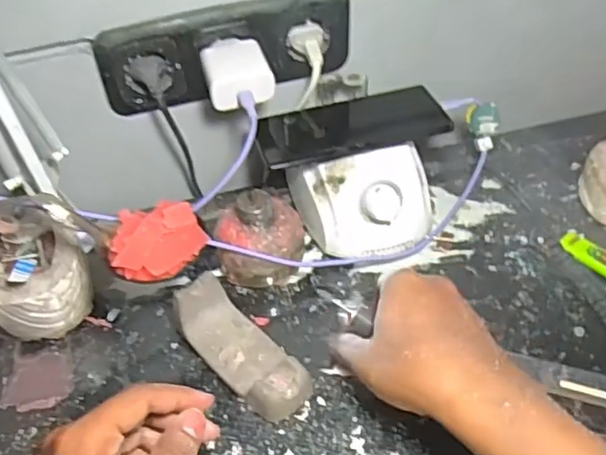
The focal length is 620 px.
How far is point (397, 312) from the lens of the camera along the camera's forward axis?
0.39 m

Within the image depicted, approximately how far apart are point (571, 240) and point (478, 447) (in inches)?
10.59

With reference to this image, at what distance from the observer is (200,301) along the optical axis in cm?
47.9

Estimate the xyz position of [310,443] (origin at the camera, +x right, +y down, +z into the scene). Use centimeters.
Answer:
(0.5, 15.0, 42.2)

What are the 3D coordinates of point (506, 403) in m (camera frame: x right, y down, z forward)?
(0.108, 0.094, 0.330)

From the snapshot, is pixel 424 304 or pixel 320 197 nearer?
pixel 424 304

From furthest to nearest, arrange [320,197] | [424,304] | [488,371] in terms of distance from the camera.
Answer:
[320,197], [424,304], [488,371]

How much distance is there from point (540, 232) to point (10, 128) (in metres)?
0.44

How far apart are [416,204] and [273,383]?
0.19 meters

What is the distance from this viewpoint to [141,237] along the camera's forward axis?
0.41 m

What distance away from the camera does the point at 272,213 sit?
50.4cm

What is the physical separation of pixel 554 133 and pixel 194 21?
0.39 metres

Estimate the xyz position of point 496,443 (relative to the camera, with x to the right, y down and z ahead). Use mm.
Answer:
(101, 113, 324)

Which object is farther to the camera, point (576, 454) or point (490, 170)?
point (490, 170)

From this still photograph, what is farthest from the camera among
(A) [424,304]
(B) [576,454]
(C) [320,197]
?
(C) [320,197]

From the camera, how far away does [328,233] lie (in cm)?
52.3

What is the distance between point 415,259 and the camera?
544 millimetres

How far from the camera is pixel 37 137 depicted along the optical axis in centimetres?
46.8

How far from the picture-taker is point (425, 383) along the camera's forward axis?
1.155 ft

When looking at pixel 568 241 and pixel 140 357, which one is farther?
pixel 568 241

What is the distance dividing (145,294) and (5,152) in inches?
6.30

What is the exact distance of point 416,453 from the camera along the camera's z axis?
41.7 cm

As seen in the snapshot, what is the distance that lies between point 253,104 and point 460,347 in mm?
253
